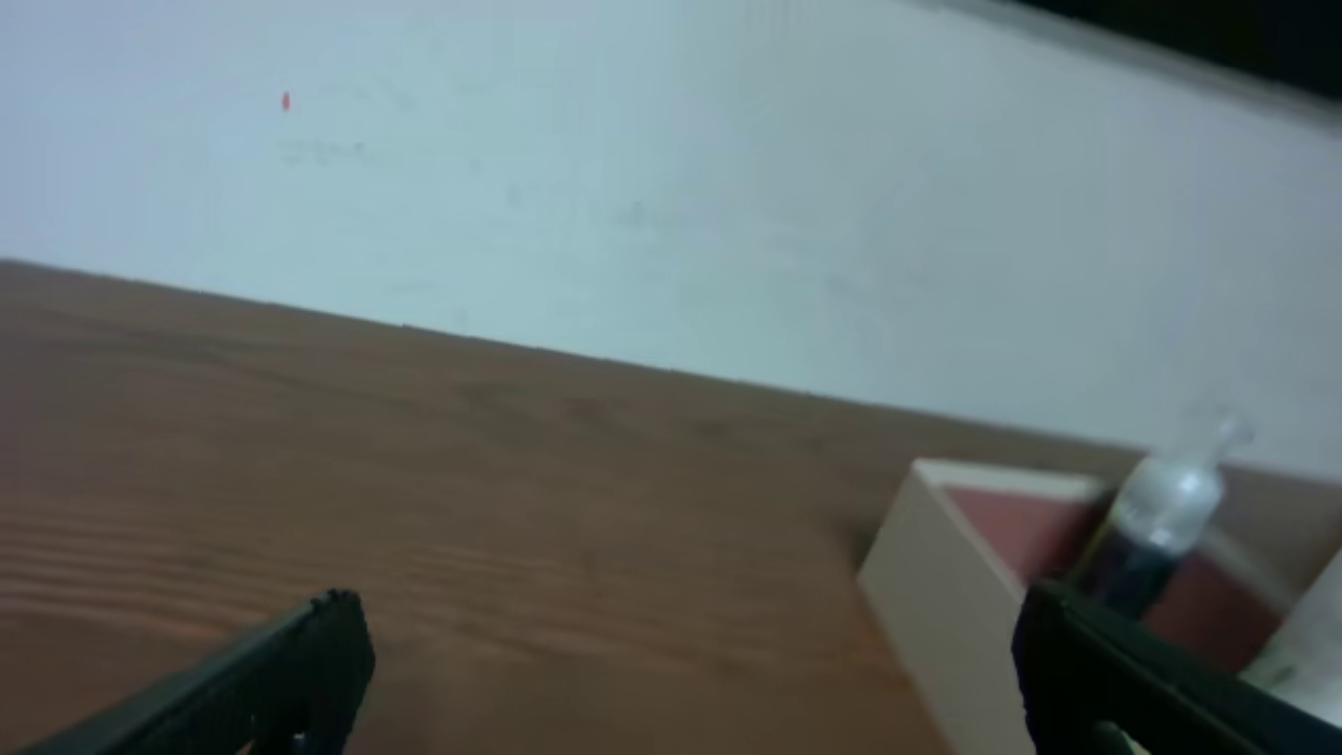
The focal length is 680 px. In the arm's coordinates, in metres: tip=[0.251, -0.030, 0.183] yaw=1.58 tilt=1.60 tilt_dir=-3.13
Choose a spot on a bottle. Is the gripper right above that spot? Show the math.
Bottle: pixel (1154, 514)
Spot straight below the gripper: below the picture
Error right in the picture ~ 0.300 m
Error up in the picture ~ 0.240 m
Picture right, in the arm's axes = (cos(yaw), sin(yaw)) = (cos(1.58), sin(1.58)) = (-0.009, 1.000)
Picture up, in the arm's axes = (-sin(yaw), cos(yaw)) = (-1.000, -0.009)
Move = error right * picture right + error up * picture up = 0.300 * (-0.009, 1.000) + 0.240 * (-1.000, -0.009) = (-0.243, 0.298) m
Goal = tip + move = (0.251, -0.030) + (-0.243, 0.298) = (0.008, 0.268) m
Distance to move = sqrt((-0.243)**2 + 0.298**2) = 0.385 m
Lined up (within 0.02 m)? 0.385 >= 0.02, so no
